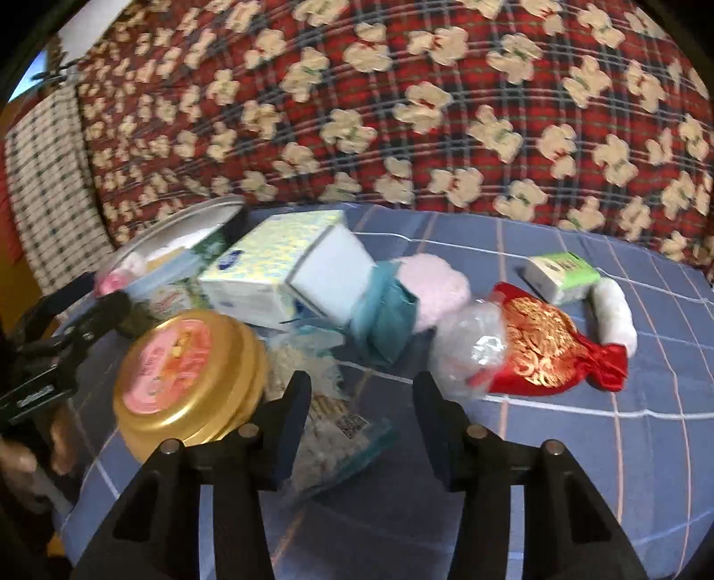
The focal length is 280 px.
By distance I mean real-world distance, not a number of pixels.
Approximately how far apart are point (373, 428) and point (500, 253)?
0.24 m

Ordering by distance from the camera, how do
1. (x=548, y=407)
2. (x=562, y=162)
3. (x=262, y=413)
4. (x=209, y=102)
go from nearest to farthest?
1. (x=262, y=413)
2. (x=548, y=407)
3. (x=562, y=162)
4. (x=209, y=102)

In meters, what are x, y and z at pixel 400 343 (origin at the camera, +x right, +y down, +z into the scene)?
(0.025, 0.022, 0.170)

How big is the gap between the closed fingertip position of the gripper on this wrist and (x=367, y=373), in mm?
49

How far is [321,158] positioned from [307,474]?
1.319ft

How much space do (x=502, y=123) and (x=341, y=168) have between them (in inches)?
9.65

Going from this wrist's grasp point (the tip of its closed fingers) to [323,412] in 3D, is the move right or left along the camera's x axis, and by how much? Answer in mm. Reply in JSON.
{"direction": "left", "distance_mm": 20}

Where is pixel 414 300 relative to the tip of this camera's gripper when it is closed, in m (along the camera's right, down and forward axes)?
(0.029, -0.040, 0.022)

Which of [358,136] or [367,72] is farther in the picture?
[358,136]

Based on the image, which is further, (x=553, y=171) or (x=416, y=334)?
(x=553, y=171)

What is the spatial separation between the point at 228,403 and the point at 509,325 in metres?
0.17

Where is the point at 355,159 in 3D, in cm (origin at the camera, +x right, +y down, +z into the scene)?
(-0.7, -21.7, 36.0)

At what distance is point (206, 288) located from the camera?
0.22m

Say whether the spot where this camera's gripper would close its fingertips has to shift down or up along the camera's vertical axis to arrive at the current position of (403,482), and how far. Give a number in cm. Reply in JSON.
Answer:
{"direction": "down", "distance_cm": 5.4}

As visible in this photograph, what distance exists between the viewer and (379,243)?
315mm

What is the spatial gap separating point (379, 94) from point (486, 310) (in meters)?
0.31

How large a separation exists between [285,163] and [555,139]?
0.41 metres

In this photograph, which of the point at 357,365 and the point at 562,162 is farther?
the point at 562,162

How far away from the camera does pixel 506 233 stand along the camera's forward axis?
307 millimetres

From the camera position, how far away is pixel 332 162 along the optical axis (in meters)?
0.37

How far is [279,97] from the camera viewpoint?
12.00 inches

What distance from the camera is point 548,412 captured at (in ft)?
0.43

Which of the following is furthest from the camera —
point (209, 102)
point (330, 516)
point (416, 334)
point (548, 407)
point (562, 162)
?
point (209, 102)

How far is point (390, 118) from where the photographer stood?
0.985 feet

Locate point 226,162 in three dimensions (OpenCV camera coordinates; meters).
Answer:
(-0.249, -0.270, 0.415)

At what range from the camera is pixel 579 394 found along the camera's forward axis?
134 mm

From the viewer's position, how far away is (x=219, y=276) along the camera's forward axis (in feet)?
0.67
